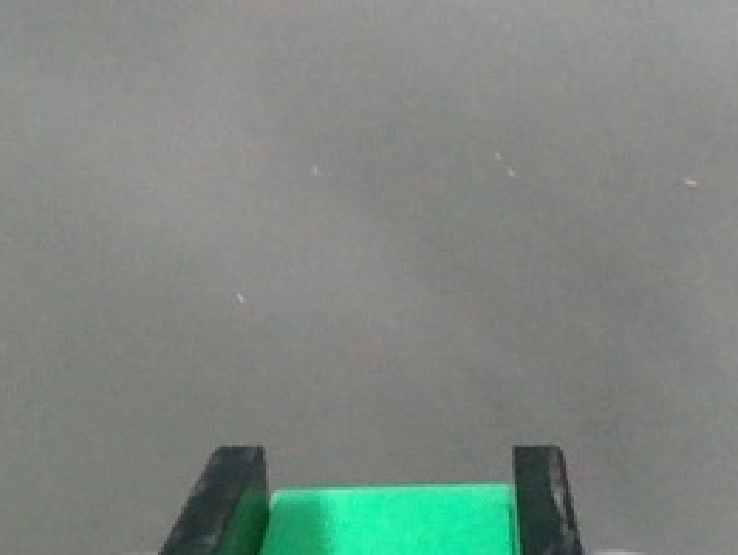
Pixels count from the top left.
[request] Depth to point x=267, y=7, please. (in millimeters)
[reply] about 291 mm
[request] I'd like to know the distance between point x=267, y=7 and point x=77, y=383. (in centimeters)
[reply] about 13.2 cm
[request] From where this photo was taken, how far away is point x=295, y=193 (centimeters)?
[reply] about 31.1 cm
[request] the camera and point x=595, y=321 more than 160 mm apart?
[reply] yes
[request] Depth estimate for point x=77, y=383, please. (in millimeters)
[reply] about 346 mm
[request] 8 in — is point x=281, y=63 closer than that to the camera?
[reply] no
